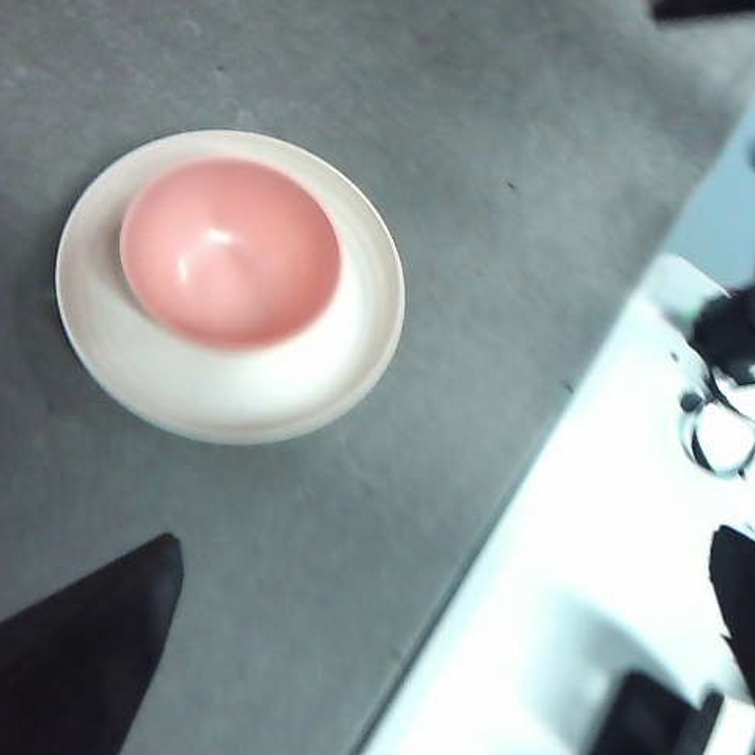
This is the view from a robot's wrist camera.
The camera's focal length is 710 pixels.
The white plate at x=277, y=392 is to the right of the end effector, true?
Answer: no
Which way should I jog the tool to line it up with the bowl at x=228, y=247, left or right?
Answer: Left.
remaining gripper advance to the white plate?
Answer: 31.2 cm or so.
Quick check: fingertips to the bowl, along the approach axis, how far?
Answer: The bowl: 35.3 cm.
